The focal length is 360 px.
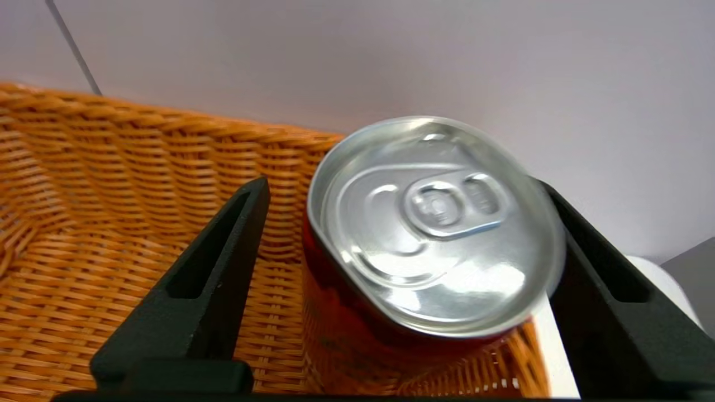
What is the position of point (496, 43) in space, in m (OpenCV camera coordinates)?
(0.057, -0.067, 0.151)

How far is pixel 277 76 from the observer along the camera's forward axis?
168mm

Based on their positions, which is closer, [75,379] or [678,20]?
[678,20]

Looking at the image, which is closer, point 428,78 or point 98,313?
point 428,78

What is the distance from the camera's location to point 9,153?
0.19 metres

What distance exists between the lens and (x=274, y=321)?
0.21 meters

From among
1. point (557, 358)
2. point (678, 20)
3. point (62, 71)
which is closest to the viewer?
point (678, 20)

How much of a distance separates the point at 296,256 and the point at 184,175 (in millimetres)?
82

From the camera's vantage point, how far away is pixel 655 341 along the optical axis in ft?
0.21

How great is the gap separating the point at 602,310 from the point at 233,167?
0.18m

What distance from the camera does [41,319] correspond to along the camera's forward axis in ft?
0.62

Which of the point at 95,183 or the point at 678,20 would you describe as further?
the point at 95,183

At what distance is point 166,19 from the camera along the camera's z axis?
0.15m

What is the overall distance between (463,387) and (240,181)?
15.2 cm

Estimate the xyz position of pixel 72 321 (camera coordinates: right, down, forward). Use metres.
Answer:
(-0.154, 0.063, 0.192)

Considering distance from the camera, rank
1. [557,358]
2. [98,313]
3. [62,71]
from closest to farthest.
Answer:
[62,71]
[98,313]
[557,358]

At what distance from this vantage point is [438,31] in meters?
0.15

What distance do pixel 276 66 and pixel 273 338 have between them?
145mm

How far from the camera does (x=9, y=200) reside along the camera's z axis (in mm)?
196

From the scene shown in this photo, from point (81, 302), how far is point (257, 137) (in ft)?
0.44

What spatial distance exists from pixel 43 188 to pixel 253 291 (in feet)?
0.43

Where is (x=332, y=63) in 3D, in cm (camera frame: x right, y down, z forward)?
(-1.3, -6.3, 16.2)

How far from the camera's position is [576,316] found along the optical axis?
0.08 meters
